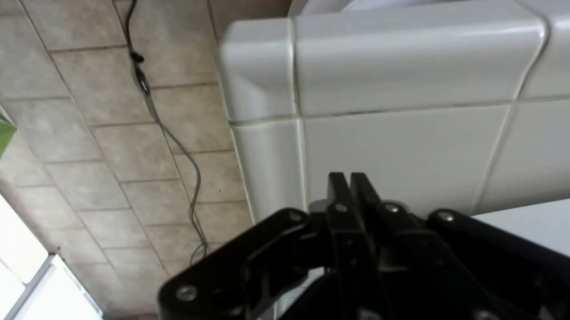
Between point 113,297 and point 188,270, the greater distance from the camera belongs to point 113,297.
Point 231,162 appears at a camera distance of 1482 mm.
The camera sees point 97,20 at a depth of 1109 mm.
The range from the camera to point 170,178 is 1550 mm.
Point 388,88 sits 224 mm from the camera.
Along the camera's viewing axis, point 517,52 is 206 mm out.
